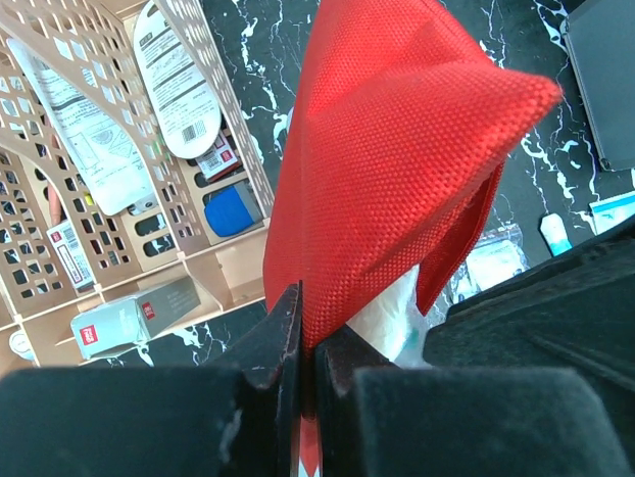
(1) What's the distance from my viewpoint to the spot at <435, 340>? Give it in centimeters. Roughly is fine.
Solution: From the lens, the spot at <435, 340> is about 14 centimeters away.
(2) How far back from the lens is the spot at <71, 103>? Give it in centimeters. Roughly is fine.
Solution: In camera coordinates, the spot at <71, 103> has a depth of 38 centimeters.
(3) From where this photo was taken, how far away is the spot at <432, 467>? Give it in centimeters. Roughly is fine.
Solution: The distance between the lens and the spot at <432, 467> is 3 centimeters.
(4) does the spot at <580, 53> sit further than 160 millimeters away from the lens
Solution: Yes
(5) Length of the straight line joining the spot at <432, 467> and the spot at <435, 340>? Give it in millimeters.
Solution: As the crow flies, the spot at <432, 467> to the spot at <435, 340> is 114 millimeters.
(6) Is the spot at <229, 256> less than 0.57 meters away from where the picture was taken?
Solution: Yes
